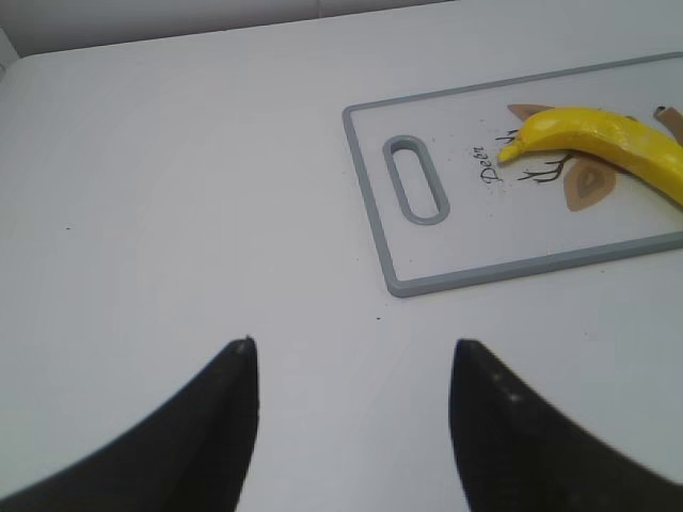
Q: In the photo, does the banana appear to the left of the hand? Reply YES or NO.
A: NO
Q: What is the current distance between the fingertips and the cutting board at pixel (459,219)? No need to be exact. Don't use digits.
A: three hundred twenty-three millimetres
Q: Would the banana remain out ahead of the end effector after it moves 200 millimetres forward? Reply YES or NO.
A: YES
